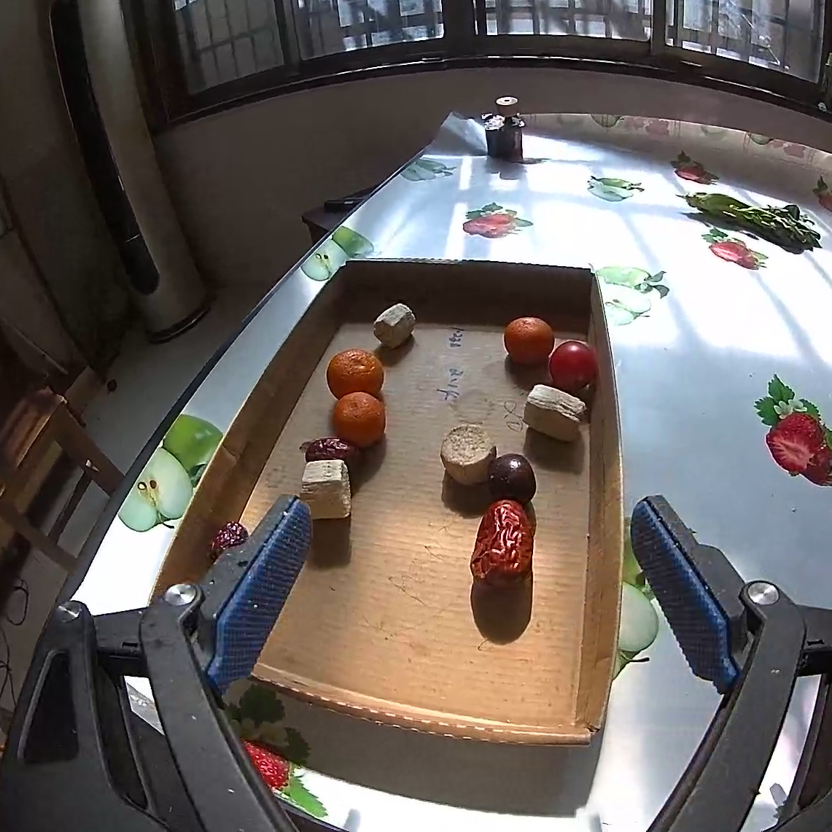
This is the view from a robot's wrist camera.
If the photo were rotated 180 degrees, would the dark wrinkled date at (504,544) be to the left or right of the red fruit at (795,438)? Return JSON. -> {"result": "right"}
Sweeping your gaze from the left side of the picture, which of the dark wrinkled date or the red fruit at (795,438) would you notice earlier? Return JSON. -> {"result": "the dark wrinkled date"}
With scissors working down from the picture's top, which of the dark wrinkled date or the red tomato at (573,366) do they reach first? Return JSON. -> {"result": "the red tomato"}
